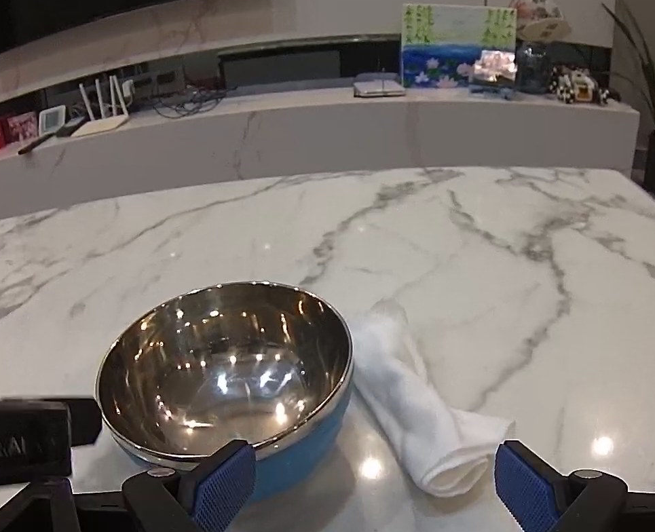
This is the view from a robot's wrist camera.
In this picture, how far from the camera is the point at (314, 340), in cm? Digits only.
26.3
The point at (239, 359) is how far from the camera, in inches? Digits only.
11.0
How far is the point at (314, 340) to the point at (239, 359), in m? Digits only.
0.047
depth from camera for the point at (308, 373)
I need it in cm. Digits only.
26.3
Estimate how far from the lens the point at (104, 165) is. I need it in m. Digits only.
1.526
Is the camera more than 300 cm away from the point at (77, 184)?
Nope
